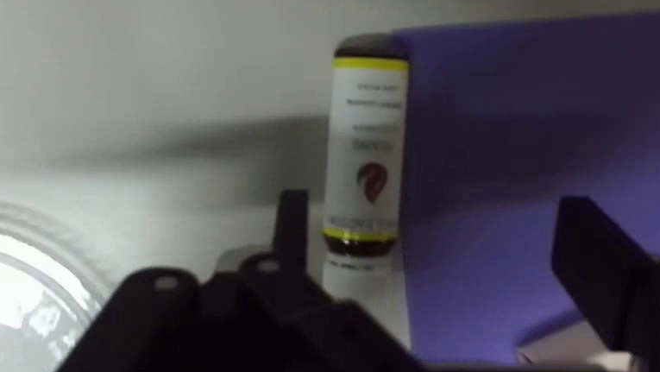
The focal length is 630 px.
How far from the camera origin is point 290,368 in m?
0.10

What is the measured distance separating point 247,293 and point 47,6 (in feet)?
0.42

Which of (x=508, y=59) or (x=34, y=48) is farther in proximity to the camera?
(x=508, y=59)

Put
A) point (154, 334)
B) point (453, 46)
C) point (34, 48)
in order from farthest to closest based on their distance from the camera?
point (453, 46) → point (34, 48) → point (154, 334)

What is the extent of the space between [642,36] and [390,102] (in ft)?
0.33

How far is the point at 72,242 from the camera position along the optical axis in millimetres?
201

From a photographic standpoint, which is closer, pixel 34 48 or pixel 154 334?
pixel 154 334

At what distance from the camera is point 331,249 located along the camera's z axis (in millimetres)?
212

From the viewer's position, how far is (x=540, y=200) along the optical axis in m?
0.23

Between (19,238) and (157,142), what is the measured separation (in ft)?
0.17

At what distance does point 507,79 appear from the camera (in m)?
0.22

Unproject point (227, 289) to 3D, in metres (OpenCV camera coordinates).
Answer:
(-0.020, 0.020, 0.123)

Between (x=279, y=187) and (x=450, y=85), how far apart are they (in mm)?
68

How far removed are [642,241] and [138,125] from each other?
18.5 centimetres

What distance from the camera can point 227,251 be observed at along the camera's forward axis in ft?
0.69

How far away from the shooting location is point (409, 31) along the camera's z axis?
0.698 ft

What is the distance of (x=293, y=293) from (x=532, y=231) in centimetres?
14.1

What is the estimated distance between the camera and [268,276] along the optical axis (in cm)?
11.8

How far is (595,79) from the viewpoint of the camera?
0.745 feet

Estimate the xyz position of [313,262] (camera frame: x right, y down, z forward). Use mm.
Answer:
(-6, 26, 216)

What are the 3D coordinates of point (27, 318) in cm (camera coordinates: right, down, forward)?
(-9.5, 4.1, 20.0)

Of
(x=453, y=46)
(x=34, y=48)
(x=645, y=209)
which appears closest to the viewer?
(x=34, y=48)
